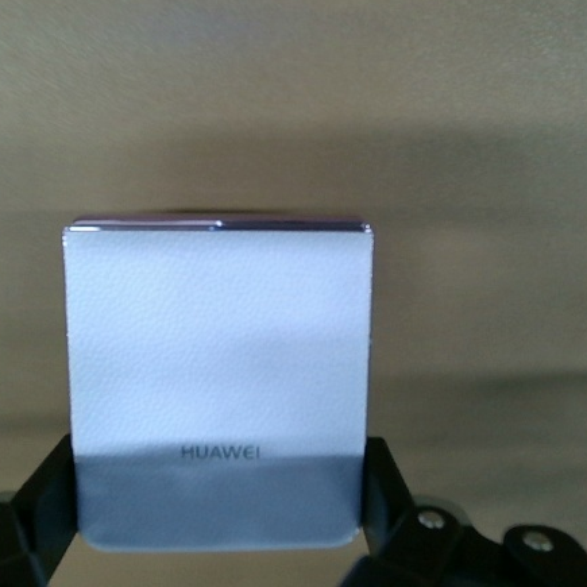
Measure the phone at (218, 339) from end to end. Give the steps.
Real size ≈ 8.4 cm
Edge pixels: (218, 216), (218, 549)
Size in the image = 549 − 216 = 333 px
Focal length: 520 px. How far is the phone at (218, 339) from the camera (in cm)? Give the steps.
Depth = focal length × real size ÷ size in the image = 520 × 8.4 ÷ 333 = 13.1 cm
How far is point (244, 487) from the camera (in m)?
0.130
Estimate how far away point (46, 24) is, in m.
0.144
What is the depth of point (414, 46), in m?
0.149
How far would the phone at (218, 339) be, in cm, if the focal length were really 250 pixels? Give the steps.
Depth = focal length × real size ÷ size in the image = 250 × 8.4 ÷ 333 = 6.3 cm
